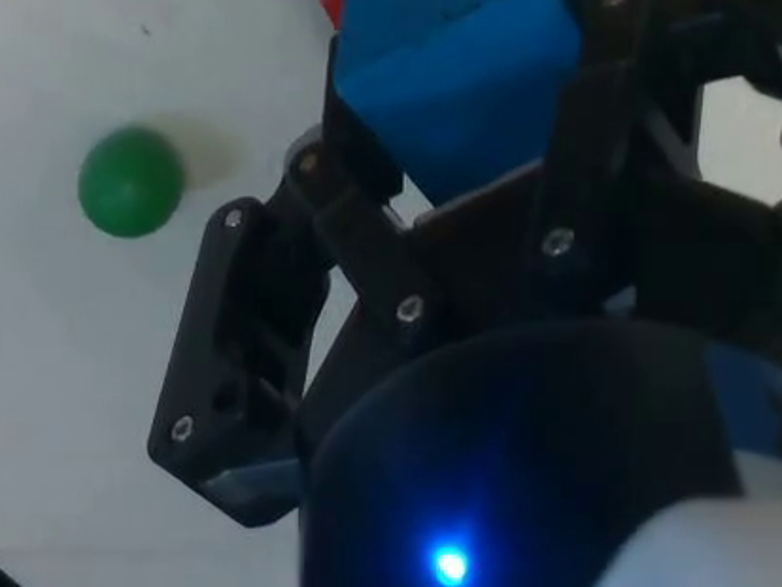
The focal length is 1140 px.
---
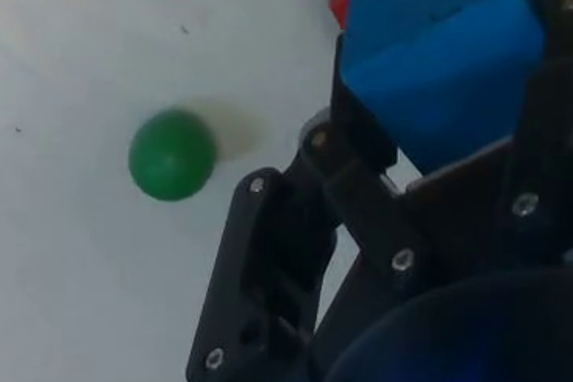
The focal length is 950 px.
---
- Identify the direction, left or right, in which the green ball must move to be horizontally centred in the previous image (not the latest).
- right
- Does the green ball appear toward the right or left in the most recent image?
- left
